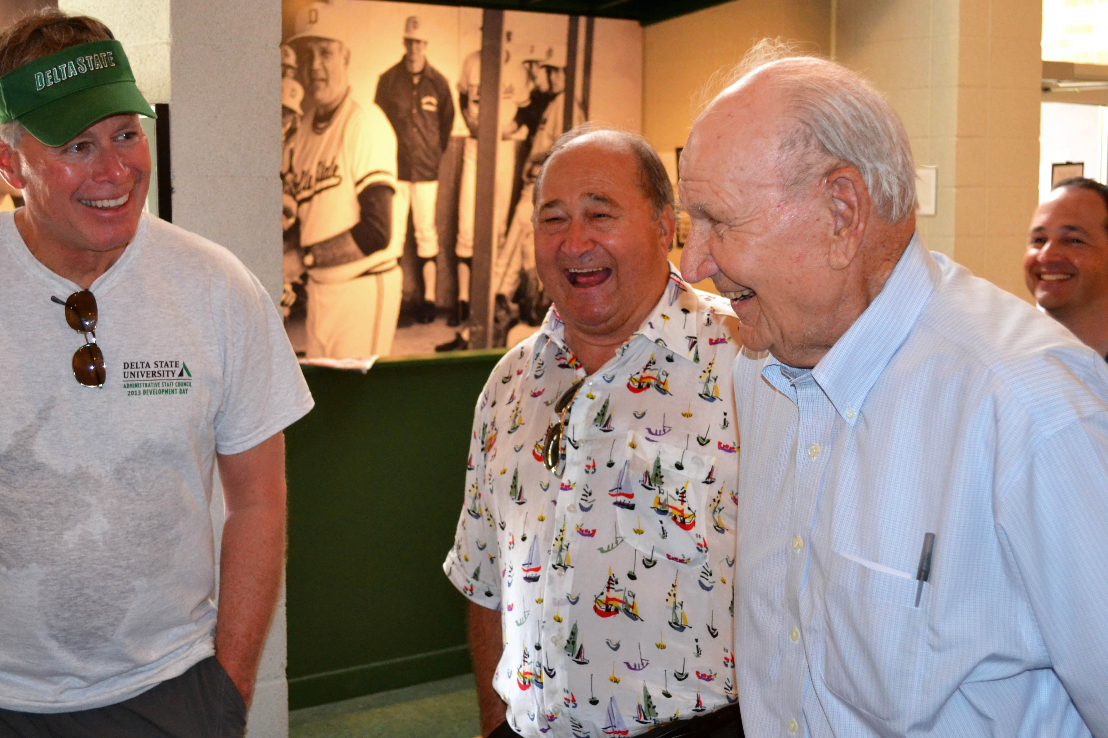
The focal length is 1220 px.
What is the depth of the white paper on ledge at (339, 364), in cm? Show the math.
Edges: (298, 360), (379, 357)
Real span: about 30.1 cm
Span in the image = sqrt((379 - 298)^2 + (360 - 357)^2) = 81 px
Distance = focal length * real span / span in the image = 1220 * 30.1 / 81 = 453.4 cm
